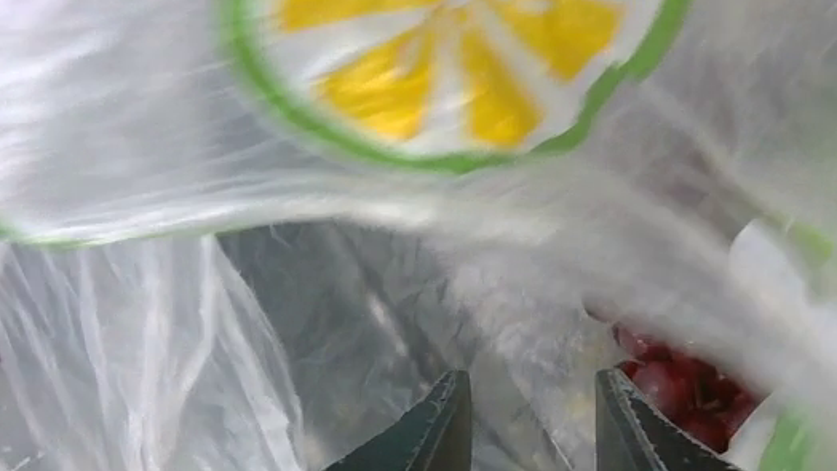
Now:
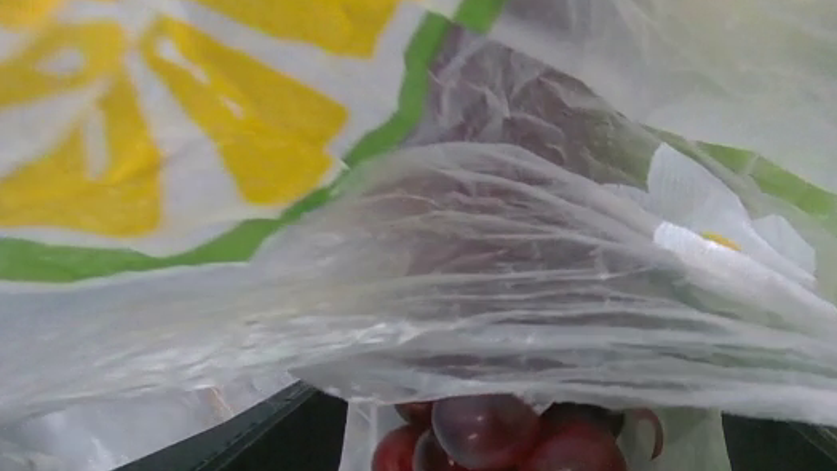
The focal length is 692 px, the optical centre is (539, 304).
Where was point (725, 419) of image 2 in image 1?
on the gripper
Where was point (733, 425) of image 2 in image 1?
on the gripper
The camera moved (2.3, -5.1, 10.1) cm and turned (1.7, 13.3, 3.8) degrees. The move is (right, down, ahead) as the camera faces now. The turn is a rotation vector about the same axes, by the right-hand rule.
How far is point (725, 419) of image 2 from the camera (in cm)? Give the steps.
Match in image 1: it moves with the camera, so can't triangulate
Depth ~ 14.9 cm
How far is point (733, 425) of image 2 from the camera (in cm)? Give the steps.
Match in image 1: it moves with the camera, so can't triangulate
Depth ~ 14.3 cm
